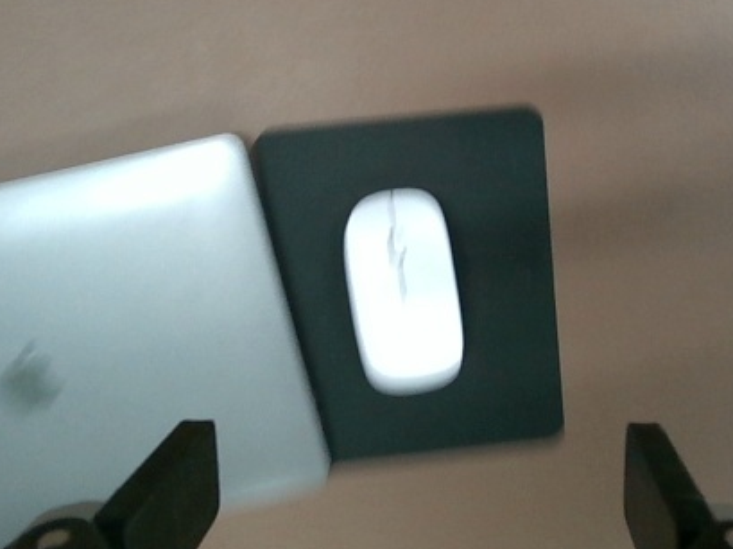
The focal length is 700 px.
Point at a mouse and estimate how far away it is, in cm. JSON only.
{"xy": [396, 237], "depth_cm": 39.5}
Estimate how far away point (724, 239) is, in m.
0.417
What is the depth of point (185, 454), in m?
0.134
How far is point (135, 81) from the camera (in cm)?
37.7
